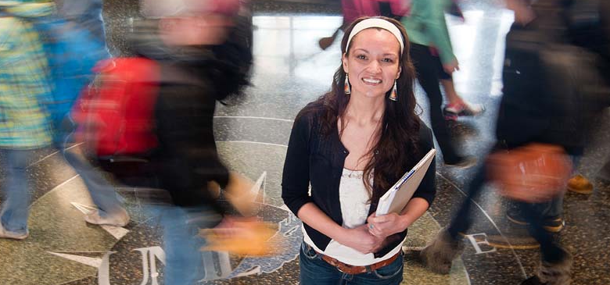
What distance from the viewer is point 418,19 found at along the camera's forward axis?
14.2 ft

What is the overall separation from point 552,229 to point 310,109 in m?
1.94

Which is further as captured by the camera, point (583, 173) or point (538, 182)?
point (583, 173)

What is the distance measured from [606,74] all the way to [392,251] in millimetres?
1790

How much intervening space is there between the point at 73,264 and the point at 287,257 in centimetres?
135

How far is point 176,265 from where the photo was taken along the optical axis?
3030 mm

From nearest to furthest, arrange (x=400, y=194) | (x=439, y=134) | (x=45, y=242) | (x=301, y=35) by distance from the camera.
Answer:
(x=400, y=194) < (x=45, y=242) < (x=439, y=134) < (x=301, y=35)

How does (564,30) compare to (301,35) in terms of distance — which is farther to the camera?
(301,35)

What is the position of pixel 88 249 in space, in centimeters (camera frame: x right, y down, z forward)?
(-140, 70, 392)

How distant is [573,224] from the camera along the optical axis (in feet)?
14.0

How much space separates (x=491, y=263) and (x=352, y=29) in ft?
7.35

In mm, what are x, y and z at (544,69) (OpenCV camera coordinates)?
(1123, -341, 2867)

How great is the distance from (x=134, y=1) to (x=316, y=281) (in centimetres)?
675

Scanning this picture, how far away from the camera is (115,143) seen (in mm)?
2677

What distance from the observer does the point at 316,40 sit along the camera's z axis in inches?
281

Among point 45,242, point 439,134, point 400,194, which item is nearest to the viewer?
point 400,194

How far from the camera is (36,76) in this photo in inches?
132

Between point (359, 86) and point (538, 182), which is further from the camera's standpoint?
point (538, 182)

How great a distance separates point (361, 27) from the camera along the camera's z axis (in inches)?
89.3

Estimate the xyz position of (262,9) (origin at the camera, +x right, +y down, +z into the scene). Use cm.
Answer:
(-56, -174, 795)

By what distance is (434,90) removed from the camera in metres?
4.62

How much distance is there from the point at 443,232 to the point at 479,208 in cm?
76

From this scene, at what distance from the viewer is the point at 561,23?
3050mm
